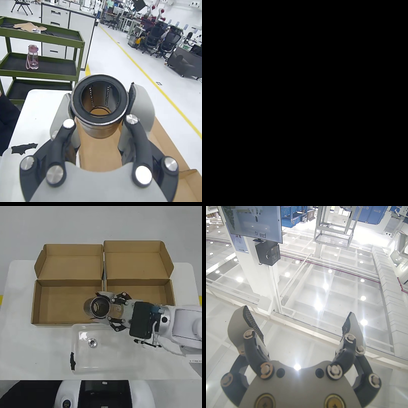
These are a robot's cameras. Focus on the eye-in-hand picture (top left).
Camera-to-point column 15, row 195 range?
Answer: Roughly 0.331 metres.
Distance from point column 166, row 43 to point column 129, row 79?
Answer: Roughly 2.489 metres.
Say how far point column 15, row 195 is from point column 42, row 100.
Answer: Roughly 0.389 metres.
Camera distance of point column 14, row 83?
Answer: Roughly 1.223 metres.
Estimate the camera's range to point column 20, row 74.
Answer: Roughly 0.934 metres.
From the camera, how far is point column 129, row 79?
Answer: Roughly 2.138 metres.
